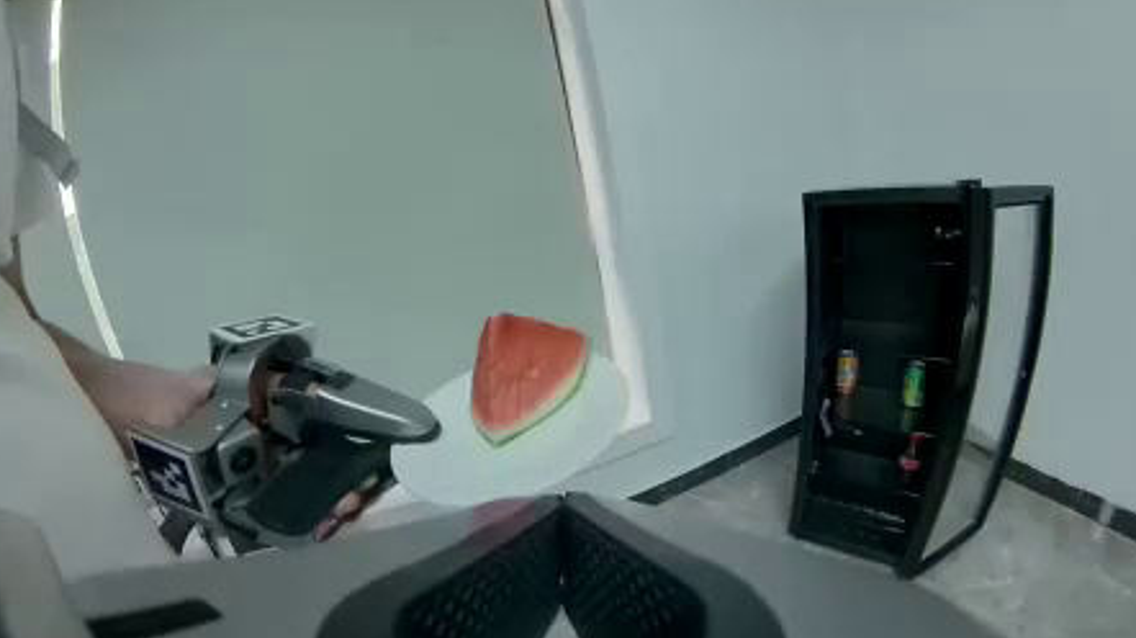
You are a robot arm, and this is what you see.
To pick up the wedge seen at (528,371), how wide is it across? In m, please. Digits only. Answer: 0.061
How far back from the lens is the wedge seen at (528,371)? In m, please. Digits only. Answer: 0.226
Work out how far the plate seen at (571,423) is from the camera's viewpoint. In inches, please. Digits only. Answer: 8.4
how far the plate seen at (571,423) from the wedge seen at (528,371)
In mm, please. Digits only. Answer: 40
